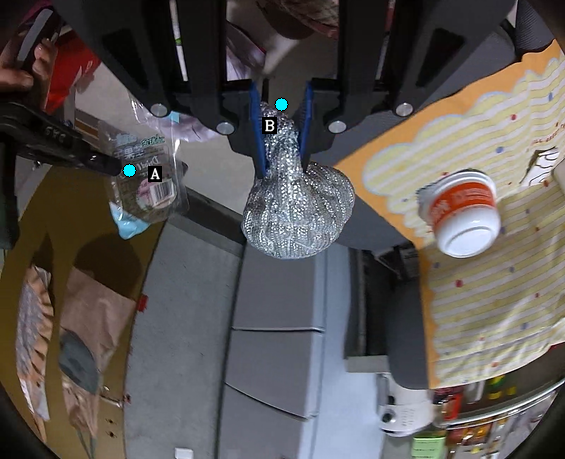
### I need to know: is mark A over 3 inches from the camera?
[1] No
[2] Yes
[2] Yes

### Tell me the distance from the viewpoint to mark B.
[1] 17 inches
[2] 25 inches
[2] 25 inches

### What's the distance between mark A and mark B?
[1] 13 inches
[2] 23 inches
[2] 23 inches

